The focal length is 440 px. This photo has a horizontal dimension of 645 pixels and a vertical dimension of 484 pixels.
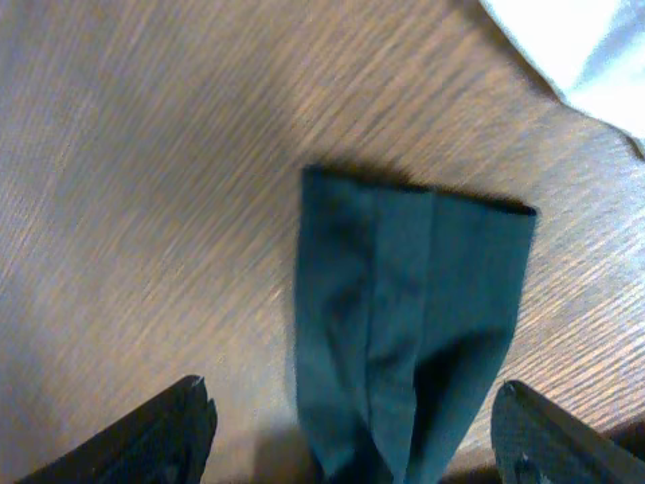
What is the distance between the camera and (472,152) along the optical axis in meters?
0.144

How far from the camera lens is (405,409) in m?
0.180

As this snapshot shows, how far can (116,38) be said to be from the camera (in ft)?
0.561

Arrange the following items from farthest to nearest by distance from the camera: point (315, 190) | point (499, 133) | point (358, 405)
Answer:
point (358, 405)
point (315, 190)
point (499, 133)

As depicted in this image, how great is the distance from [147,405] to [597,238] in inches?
5.53

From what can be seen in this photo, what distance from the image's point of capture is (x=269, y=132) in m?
0.164

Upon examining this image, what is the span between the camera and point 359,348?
0.590 ft

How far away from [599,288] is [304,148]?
11.6 centimetres

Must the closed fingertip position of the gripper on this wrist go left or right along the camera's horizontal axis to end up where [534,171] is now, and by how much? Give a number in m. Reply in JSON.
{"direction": "right", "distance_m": 0.064}

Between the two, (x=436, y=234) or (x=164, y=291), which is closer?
(x=436, y=234)

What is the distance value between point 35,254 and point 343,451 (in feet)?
0.575

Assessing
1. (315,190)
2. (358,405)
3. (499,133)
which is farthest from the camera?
(358,405)

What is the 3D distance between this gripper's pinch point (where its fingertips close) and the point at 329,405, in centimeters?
10.6

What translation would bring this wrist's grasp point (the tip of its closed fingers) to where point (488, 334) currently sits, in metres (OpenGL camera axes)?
(0.056, 0.000, -0.066)

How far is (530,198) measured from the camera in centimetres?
14.2

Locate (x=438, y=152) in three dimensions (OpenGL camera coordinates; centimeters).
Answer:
(4.0, 3.1, -14.7)

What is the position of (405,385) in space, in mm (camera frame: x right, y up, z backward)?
(34, -59, -178)

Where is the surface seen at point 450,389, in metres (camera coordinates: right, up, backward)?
(0.051, -0.059, -0.171)

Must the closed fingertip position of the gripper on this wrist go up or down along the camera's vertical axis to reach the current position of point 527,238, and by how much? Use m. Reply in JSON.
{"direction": "up", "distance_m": 0.036}

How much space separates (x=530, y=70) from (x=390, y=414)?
0.464 ft

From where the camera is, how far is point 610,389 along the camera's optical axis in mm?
154

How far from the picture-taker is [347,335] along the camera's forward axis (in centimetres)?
18.0

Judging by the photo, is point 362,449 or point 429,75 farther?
point 362,449

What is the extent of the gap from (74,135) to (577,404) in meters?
0.231

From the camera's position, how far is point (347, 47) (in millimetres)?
146

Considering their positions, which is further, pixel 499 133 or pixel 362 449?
pixel 362 449

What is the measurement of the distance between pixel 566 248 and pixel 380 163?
70 mm
